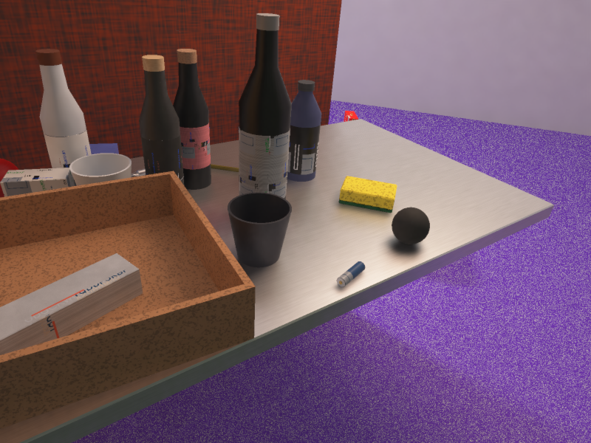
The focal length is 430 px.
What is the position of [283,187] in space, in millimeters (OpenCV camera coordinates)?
(-19, -52, 670)

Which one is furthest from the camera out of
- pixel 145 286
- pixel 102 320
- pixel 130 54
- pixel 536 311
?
pixel 536 311

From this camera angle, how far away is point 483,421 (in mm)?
1234

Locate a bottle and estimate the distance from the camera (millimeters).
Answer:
(60, 114), 633 millimeters

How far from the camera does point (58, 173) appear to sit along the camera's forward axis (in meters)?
0.65

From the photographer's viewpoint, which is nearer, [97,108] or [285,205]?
[285,205]

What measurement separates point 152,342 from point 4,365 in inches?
4.62

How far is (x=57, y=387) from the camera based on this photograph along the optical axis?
1.257 feet

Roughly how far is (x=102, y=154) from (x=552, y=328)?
5.307 ft

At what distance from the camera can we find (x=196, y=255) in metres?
0.60

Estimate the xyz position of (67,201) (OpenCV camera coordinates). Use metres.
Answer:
(-0.316, -0.027, 0.597)

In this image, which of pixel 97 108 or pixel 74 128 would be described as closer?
pixel 74 128

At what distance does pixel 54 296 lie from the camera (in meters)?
0.46

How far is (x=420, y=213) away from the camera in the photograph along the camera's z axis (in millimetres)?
640

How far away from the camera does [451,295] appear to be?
1.70m

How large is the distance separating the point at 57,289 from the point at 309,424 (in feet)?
3.03

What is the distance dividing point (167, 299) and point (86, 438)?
0.85m

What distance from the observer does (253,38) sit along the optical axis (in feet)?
3.48

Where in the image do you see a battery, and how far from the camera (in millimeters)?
[350,274], 571 millimeters
